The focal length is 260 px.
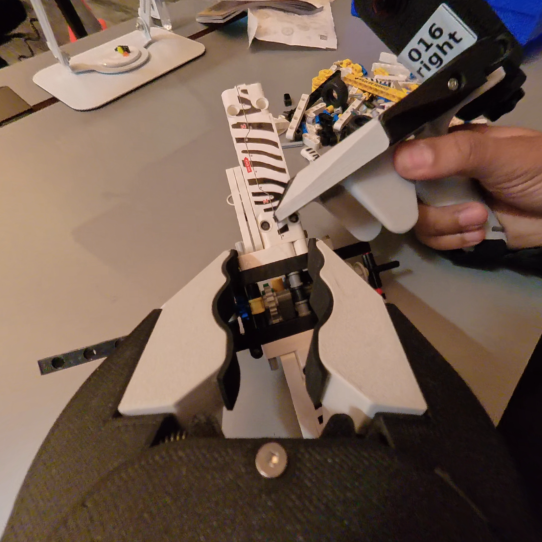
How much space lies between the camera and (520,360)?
0.165 meters

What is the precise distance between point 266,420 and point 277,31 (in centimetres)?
51.5

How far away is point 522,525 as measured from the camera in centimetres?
4.3

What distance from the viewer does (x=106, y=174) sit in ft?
0.957

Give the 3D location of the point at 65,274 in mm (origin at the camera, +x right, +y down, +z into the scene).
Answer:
(-172, 4, 227)

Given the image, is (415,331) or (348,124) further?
(348,124)

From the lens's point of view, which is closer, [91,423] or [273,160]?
[91,423]

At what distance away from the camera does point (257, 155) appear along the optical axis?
0.482 feet

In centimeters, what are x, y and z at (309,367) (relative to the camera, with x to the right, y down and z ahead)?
(1.2, 3.0, 8.0)

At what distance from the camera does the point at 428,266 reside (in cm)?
20.7

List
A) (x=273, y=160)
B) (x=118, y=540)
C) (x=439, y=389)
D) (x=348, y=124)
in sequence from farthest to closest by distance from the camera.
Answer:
(x=348, y=124), (x=273, y=160), (x=439, y=389), (x=118, y=540)

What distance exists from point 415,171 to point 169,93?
0.368 meters

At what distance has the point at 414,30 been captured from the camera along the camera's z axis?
172 mm

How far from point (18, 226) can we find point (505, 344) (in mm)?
415

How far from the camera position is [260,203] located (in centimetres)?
14.4

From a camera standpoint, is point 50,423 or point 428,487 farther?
point 50,423

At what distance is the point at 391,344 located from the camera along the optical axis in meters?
0.078

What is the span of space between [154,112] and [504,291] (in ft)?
1.371

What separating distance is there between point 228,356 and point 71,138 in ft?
1.276

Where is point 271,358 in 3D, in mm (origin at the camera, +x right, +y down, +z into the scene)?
(1, 44, 132)

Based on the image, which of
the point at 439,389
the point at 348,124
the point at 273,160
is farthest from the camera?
the point at 348,124

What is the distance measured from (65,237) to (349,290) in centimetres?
26.6

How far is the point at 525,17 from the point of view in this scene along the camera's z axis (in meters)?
0.309
